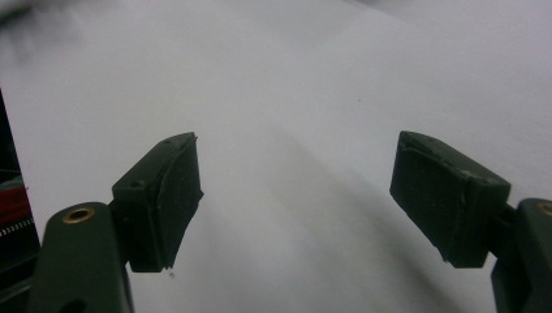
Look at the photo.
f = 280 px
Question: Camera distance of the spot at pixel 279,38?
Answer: 191 millimeters

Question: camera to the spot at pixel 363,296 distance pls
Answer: 108 millimeters

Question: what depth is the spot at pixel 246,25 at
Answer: 208 millimeters

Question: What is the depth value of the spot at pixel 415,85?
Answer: 145 millimeters

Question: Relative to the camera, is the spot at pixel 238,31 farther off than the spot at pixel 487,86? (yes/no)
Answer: yes

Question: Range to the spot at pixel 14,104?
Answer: 251 millimeters

